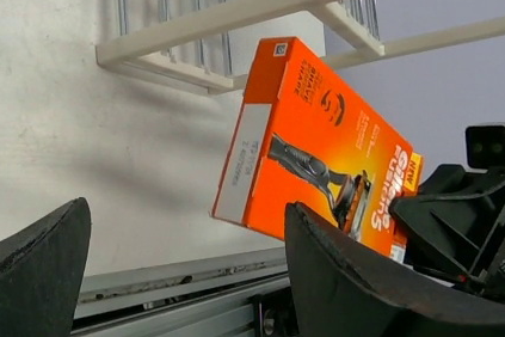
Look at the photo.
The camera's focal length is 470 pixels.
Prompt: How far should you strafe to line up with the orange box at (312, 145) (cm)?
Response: Right 6.0 cm

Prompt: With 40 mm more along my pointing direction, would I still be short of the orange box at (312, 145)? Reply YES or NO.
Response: YES

